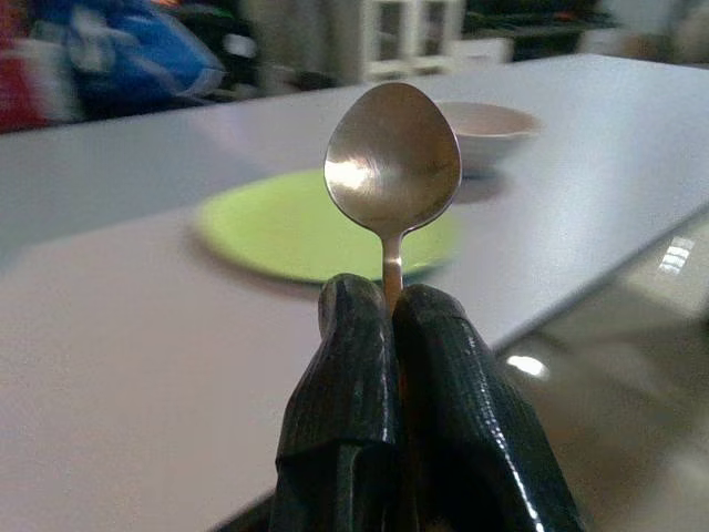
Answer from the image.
Would the surface at [88, 376] be more than 10 centimeters from the camera in this shot? (yes/no) yes
What's nearer the camera in this picture, the spoon at [393, 161] or the surface at [541, 307]? the spoon at [393, 161]
If I'm looking through this camera, how far away is the surface at [22, 317]? (in cm) A rough figure will do. approximately 31 centimeters
